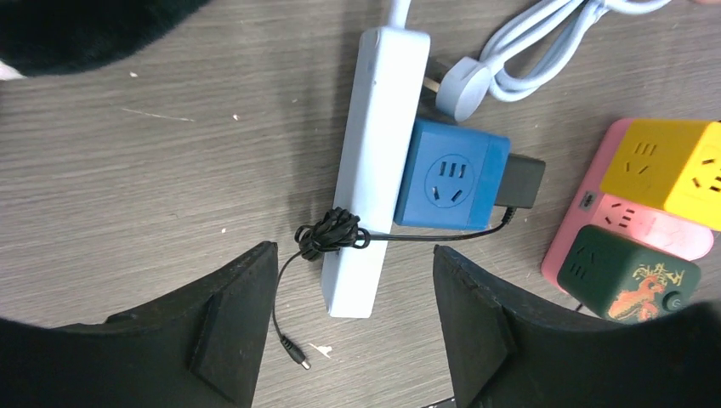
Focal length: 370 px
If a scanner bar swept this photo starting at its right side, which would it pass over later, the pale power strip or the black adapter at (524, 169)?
the pale power strip
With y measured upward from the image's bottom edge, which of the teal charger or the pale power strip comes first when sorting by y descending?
the pale power strip
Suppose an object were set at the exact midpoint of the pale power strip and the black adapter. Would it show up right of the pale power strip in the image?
yes
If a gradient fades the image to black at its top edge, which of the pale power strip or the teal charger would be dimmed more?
the pale power strip
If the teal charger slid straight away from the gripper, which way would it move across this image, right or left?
right
